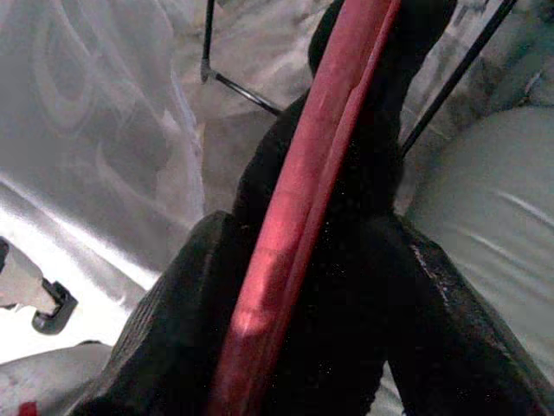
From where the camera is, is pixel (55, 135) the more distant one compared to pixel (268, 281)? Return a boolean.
True
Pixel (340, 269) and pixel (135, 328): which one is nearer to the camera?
Pixel (135, 328).
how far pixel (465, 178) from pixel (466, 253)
Around 92 millimetres.
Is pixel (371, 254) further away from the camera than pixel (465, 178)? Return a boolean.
False
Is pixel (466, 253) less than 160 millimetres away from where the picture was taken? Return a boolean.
False
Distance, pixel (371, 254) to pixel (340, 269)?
Around 11 millimetres.
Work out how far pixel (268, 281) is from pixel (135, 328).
Around 25 millimetres.
